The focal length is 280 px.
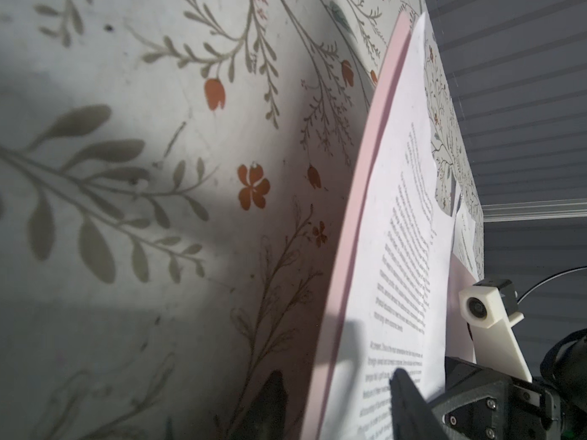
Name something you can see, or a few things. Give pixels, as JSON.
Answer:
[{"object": "sheet", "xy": [409, 241]}, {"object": "folder", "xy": [365, 216]}]

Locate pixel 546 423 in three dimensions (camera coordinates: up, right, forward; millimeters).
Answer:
(-152, 201, 194)

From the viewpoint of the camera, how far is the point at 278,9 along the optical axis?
126 millimetres

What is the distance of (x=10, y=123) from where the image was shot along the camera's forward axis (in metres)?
0.065

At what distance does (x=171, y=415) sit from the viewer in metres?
0.084

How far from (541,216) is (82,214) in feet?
3.304

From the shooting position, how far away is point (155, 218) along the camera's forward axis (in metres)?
0.084

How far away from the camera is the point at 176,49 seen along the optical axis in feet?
0.298

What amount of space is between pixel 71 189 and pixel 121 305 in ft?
0.090

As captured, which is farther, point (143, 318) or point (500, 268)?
point (500, 268)

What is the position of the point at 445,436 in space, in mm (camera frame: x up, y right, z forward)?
(-48, 36, 61)

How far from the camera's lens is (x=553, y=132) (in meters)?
0.498

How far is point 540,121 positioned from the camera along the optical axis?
0.486m

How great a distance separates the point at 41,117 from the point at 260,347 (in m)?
0.085

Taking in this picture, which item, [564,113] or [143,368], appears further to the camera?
[564,113]

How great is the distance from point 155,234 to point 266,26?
0.090 meters

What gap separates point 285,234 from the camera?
122 mm

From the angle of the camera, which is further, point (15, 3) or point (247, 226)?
point (247, 226)
